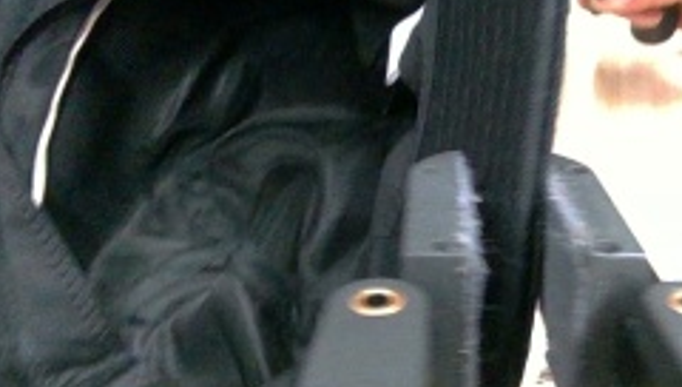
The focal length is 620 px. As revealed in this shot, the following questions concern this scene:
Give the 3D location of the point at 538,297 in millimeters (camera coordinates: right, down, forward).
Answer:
(31, 16, 94)

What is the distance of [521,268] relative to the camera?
95 mm

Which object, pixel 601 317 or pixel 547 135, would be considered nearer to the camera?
pixel 601 317

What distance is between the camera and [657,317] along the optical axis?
62 millimetres

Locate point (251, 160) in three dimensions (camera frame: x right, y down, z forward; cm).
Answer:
(-3.8, -1.5, 28.3)

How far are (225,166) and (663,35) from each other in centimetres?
22.0

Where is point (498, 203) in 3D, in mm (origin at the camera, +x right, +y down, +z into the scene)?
(28, 2, 106)

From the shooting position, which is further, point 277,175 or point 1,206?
point 277,175

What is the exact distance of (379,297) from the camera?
7.4 centimetres

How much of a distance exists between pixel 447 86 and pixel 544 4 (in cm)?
6.4

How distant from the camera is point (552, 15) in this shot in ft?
0.31

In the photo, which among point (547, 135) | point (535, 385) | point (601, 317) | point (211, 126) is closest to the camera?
point (601, 317)

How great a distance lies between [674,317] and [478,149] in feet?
0.22

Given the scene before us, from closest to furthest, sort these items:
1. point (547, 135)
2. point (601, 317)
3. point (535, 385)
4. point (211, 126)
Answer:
point (601, 317)
point (547, 135)
point (535, 385)
point (211, 126)

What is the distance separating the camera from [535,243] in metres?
0.09

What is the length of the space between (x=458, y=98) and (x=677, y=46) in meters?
0.27

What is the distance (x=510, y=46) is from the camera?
10.9 cm

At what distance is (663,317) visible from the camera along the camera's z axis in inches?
2.43

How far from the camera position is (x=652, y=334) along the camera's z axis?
0.06 metres

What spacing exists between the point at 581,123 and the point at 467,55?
0.20 metres

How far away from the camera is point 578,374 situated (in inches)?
2.99

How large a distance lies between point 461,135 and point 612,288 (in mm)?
72
